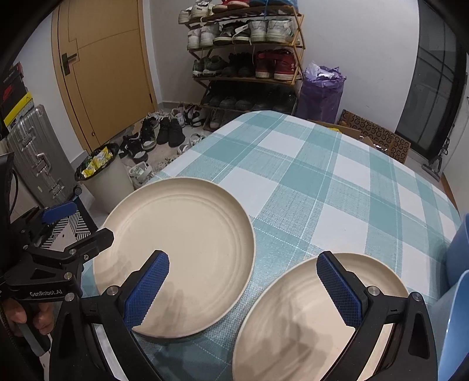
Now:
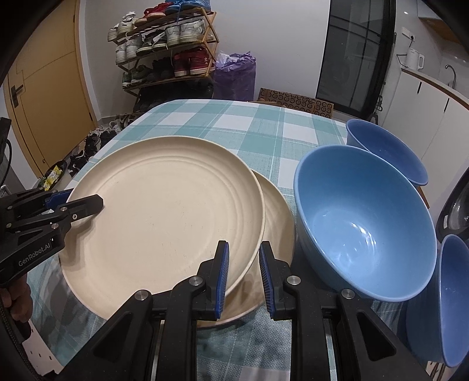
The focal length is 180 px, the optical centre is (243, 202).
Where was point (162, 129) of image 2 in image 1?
[266, 157]
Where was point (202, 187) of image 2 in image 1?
hidden
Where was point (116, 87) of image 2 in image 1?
[183, 72]
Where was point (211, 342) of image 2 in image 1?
out of view
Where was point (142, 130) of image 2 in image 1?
[235, 149]
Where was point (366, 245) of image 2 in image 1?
out of view
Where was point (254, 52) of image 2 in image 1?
[342, 68]
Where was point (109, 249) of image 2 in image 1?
out of view
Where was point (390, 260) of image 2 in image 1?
out of view
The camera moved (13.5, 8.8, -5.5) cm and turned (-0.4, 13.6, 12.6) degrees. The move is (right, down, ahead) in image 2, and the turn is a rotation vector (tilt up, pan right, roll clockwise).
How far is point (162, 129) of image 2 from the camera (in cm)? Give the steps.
Same point in image 1: (266, 157)
Lens distortion: too large to triangulate
Depth ≈ 36.2 cm
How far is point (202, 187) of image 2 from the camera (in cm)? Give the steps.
Same point in image 1: hidden, so can't triangulate
Depth ≈ 17.3 cm
